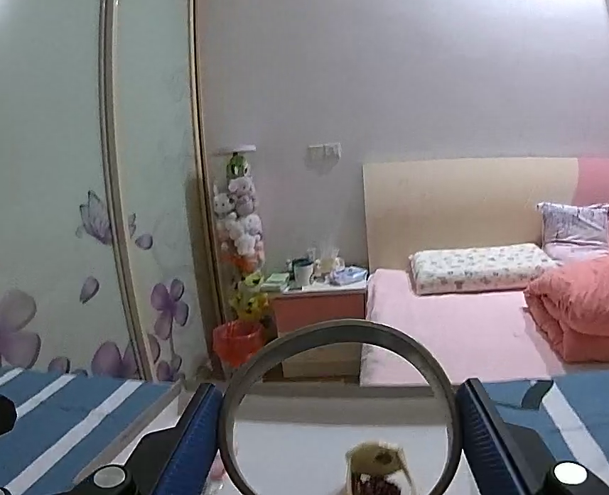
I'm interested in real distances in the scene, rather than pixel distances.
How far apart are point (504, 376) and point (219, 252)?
1658mm

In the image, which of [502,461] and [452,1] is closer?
[502,461]

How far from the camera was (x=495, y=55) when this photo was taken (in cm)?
204.6

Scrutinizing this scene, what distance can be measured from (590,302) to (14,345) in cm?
160.3

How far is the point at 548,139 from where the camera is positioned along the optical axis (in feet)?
6.73

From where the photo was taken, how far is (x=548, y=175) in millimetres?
2013

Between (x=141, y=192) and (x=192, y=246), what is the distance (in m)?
0.55

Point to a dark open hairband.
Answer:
(341,354)

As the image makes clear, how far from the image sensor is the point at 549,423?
349 millimetres

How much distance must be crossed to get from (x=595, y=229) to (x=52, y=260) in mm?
2379

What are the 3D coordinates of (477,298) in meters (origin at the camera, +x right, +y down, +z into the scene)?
(0.700, 0.203, 1.674)

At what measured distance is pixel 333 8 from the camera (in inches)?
85.51

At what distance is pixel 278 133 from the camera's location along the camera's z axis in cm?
232.0

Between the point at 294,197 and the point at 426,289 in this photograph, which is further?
the point at 294,197

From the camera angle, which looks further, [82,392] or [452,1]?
[452,1]

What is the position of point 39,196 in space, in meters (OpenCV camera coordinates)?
(-0.837, -0.172, 1.197)

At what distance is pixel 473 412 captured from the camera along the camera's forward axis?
9.5cm

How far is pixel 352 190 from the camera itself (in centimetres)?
228.9
